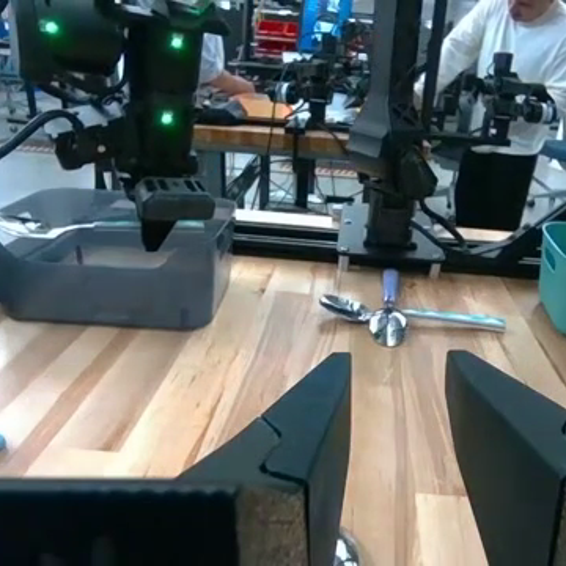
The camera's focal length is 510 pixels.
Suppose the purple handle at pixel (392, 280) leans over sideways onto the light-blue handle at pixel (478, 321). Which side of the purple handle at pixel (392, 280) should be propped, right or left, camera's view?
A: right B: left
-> A
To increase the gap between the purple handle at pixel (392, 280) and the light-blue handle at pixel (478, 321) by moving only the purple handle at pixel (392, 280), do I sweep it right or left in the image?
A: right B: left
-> B
